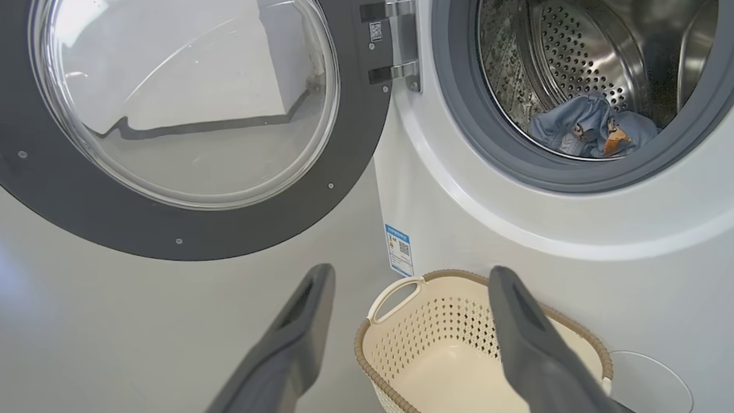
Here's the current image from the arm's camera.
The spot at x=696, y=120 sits 29.8 cm from the camera.
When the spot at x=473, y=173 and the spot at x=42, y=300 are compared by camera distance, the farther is the spot at x=42, y=300.
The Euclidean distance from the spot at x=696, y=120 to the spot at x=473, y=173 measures 25.3 cm.
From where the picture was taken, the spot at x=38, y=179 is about 39.4 cm away.
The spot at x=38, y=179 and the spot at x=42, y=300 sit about 64.4 cm from each other.
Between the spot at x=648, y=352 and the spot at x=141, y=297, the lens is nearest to the spot at x=648, y=352.
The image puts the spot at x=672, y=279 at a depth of 35.2 cm.
